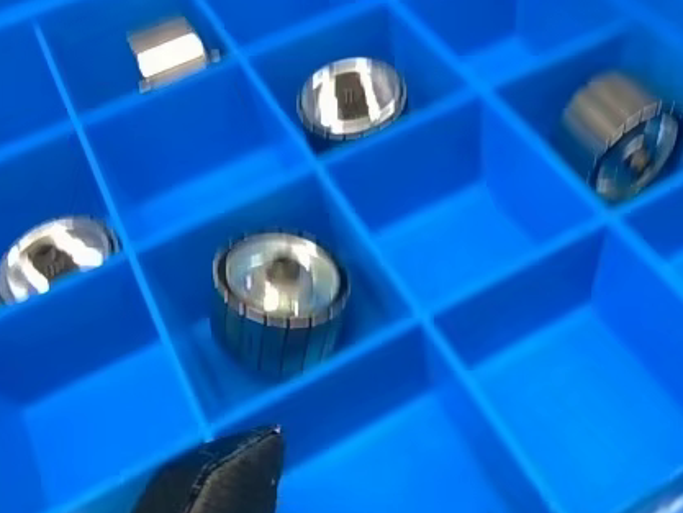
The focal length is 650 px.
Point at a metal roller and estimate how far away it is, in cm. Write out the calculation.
Pixel: (618, 140)
Opposite edges: (567, 108), (664, 166)
Span in pixels = √((664 - 567)² + (166 - 108)²) = 113 px
Actual span ≈ 3.2 cm
Distance = focal length × actual span / span in pixels = 650 × 3.2 / 113 = 18.4 cm
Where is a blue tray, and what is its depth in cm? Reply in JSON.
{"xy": [502, 435], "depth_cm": 13.2}
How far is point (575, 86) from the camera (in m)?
0.19
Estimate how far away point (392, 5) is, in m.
0.19
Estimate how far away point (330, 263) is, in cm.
16.7
